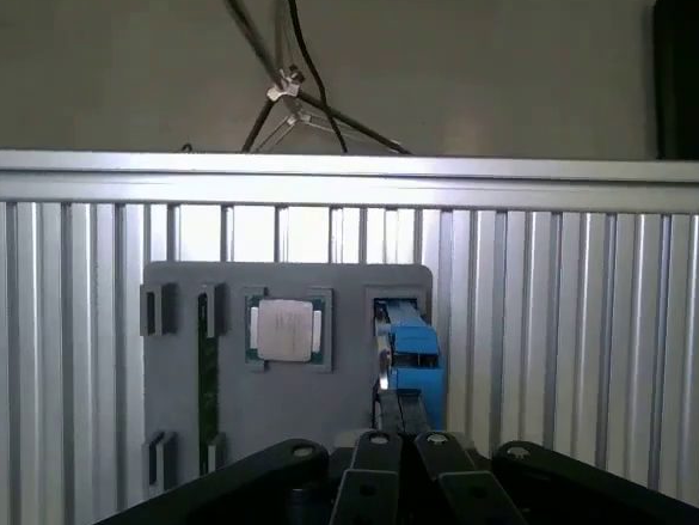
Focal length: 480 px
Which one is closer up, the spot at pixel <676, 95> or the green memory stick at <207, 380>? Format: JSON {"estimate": "green memory stick at <207, 380>"}
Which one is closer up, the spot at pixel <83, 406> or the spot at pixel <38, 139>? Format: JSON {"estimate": "spot at pixel <83, 406>"}
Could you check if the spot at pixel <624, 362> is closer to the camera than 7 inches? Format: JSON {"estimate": false}
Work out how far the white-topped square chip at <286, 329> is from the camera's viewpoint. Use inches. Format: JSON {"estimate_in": 12.8}
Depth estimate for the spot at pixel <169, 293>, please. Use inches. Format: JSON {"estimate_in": 12.9}
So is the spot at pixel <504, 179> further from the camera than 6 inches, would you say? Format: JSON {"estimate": true}
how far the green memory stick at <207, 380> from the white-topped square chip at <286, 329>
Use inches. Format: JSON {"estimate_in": 2.6}
